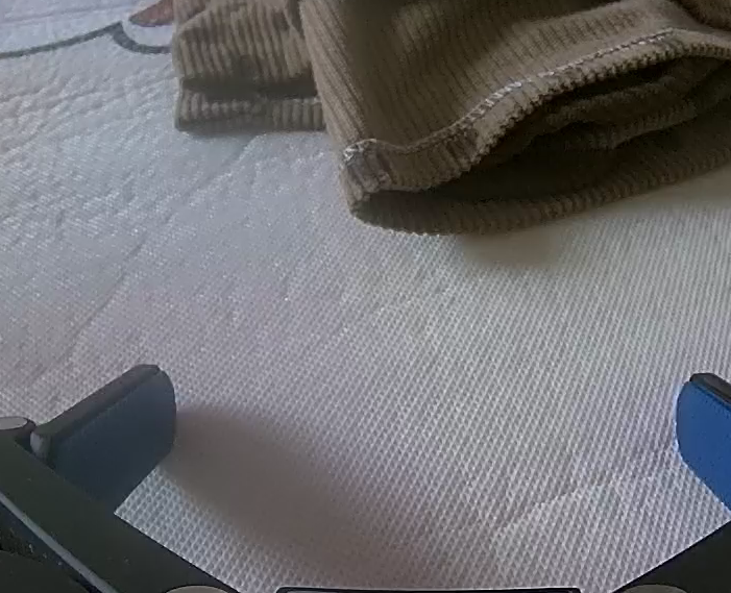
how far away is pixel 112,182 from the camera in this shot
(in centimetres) about 21.5 cm
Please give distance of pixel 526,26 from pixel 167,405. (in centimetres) about 13.3 cm
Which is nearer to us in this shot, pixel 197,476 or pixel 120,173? pixel 197,476
